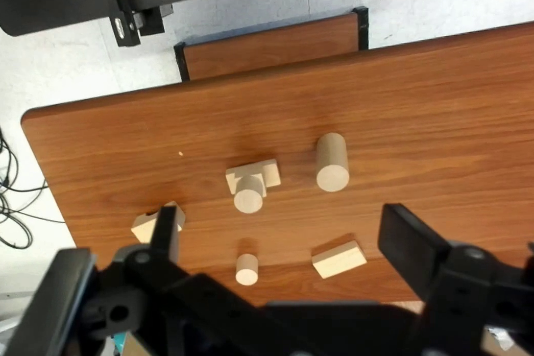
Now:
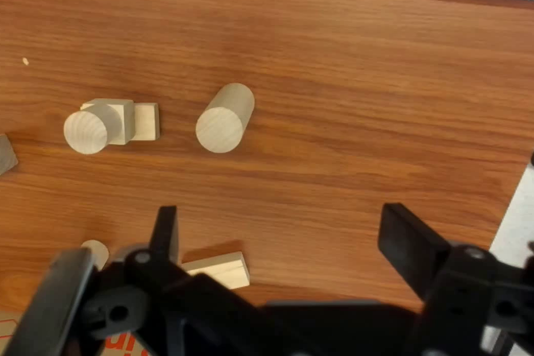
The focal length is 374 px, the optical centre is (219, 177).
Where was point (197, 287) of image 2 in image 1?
on the gripper
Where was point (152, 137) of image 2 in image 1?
[278, 182]
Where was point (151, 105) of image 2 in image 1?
[273, 163]
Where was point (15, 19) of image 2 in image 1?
[169, 130]
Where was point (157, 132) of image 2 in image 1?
[280, 176]
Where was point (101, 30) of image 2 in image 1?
[228, 123]
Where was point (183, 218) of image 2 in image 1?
[307, 226]
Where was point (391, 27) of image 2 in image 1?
[438, 70]
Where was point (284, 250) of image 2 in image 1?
hidden
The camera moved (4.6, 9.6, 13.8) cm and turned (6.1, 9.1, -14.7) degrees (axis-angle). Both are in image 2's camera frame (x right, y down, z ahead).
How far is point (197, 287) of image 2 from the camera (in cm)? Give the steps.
In image 1: it moves with the camera, so can't triangulate
Depth ~ 9.2 cm
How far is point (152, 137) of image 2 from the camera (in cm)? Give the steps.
In image 1: (278, 182)
Lens distortion: small
Without the rotation = (278, 182) rotated by (-6.1, -9.1, 14.7) degrees = (211, 229)
Shift in y = 229 - 137 = 92 px
Pixels from centre = 229 - 177 = 52 px
Depth = (focal length * move down - pixels from centre * move ahead) / shift = (374 * 9.6 - 52 * 13.8) / 92 = (3590.4 - 717.6) / 92 = 2872.8 / 92 = 31.2 cm
